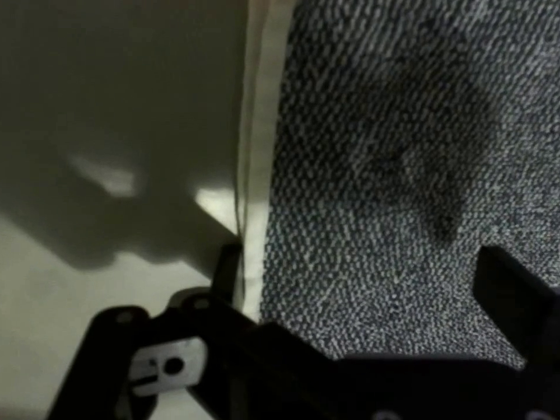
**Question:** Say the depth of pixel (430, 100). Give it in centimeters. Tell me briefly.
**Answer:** The depth is 14.3 centimeters.

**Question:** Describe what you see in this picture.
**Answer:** A dark, speckled woven fabric with a pale border lies beside a smooth, shadowed surface, with black gripper parts along the bottom.

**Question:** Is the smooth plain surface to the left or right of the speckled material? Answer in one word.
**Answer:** Left

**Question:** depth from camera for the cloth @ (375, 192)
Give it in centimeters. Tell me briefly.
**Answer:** Roughly 14.9 centimeters.

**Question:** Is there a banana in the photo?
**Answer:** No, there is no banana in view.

